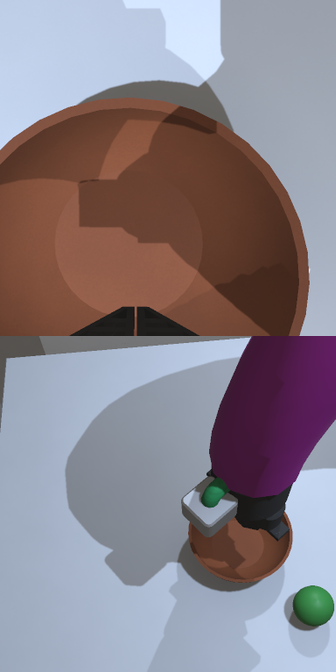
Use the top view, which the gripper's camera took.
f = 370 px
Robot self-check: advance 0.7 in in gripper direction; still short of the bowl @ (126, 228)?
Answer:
yes
